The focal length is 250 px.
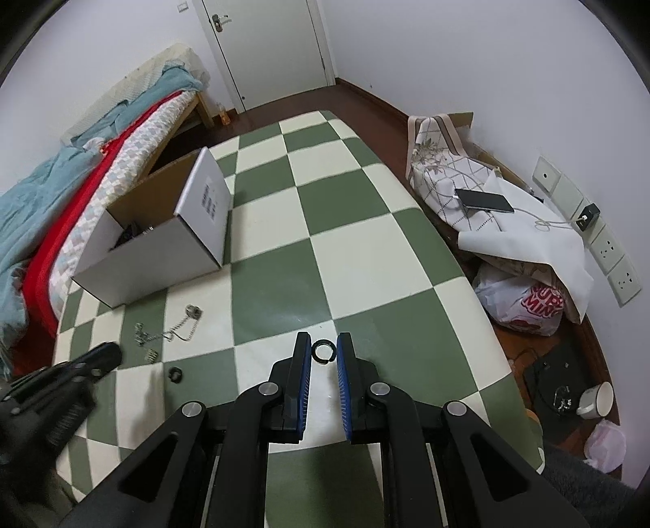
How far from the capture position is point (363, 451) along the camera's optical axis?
11.6cm

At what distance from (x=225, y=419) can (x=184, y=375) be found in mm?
129

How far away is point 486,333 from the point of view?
137 mm

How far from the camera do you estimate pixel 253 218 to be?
0.783 feet

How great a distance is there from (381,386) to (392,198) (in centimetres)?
18.5

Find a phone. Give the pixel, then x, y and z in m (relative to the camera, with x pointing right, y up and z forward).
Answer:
(483, 200), at (0.379, 0.178, 0.488)

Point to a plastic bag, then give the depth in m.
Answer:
[524,300], 0.407 m

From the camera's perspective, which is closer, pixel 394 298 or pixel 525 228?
pixel 394 298

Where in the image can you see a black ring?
(323, 351)

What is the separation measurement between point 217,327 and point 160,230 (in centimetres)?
8.8

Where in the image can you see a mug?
(597,399)

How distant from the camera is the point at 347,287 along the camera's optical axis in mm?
177

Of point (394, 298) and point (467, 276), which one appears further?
point (467, 276)

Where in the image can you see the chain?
(178, 329)

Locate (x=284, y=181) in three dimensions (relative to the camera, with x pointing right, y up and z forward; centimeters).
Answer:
(-4.3, 10.5, 26.3)

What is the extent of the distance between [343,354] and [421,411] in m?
0.039

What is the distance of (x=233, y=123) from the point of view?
166.3 centimetres

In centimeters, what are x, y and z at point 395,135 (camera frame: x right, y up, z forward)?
(36.2, 71.2, 108.7)

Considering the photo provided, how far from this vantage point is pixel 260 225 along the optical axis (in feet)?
0.758

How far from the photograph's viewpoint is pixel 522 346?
465 mm

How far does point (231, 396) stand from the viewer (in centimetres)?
14.7

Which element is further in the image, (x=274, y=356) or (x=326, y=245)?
(x=326, y=245)
